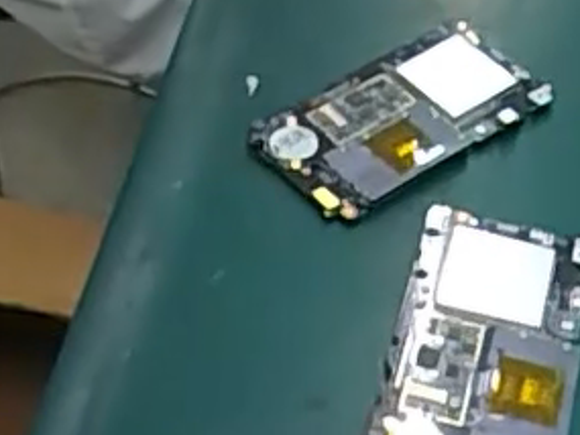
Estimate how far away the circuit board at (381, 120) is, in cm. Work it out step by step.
Endpoints: (287, 181), (514, 62)
Real size ≈ 10.9 cm
Apparent size = √((514 − 287)² + (181 − 62)²) = 256 px
Focal length ≈ 1170 px
Distance = focal length × real size / apparent size = 1170 × 10.9 / 256 = 49.8 cm
